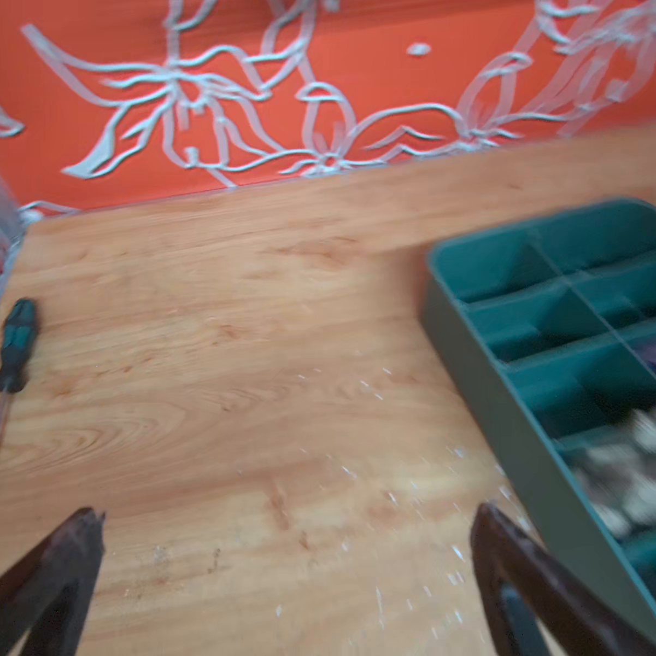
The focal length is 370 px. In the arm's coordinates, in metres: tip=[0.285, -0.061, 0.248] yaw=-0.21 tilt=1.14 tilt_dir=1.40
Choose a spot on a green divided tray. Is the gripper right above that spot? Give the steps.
Green divided tray: at (549, 294)
Going straight down, the gripper lands at: (303, 592)
Gap right in the image ≈ 0.243 m
Gap up in the image ≈ 0.207 m
Image right, in the arm's axes = (cos(yaw), sin(yaw)) = (cos(-0.21), sin(-0.21)) = (0.978, -0.208)
Image up, in the arm's axes = (-sin(yaw), cos(yaw)) = (0.208, 0.978)
Move = gap right × image right + gap up × image up = 0.243 × (0.978, -0.208) + 0.207 × (0.208, 0.978) = (0.281, 0.152) m
New position = tip + move = (0.285, -0.061) + (0.281, 0.152) = (0.566, 0.091) m
Length of the move = √(0.281² + 0.152²) = 0.319 m
Lined up (within 0.02 m)? 0.319 ≥ 0.02, so no
